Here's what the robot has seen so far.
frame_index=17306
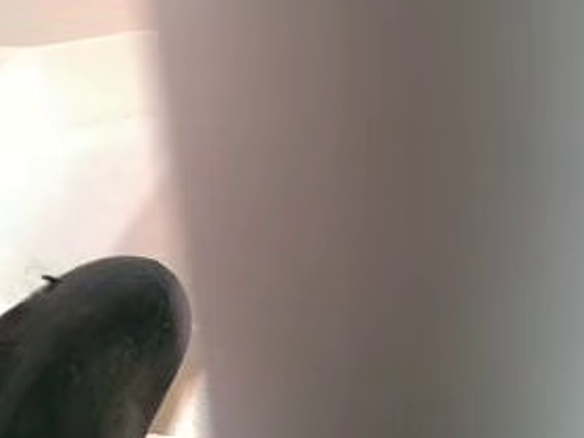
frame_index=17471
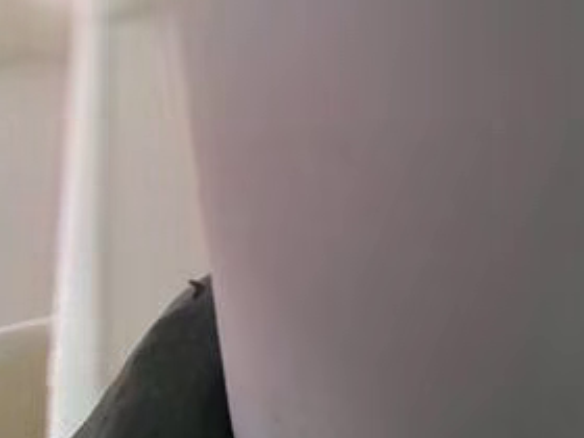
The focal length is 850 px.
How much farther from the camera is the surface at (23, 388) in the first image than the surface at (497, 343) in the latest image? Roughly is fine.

2 centimeters

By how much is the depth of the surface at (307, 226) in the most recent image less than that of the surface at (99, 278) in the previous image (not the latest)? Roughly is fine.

4 centimeters

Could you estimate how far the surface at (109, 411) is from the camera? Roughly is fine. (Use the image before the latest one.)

~8 centimeters

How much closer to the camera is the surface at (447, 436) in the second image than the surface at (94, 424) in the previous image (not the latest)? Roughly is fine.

2 centimeters

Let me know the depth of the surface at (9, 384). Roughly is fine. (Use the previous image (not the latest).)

~7 centimeters

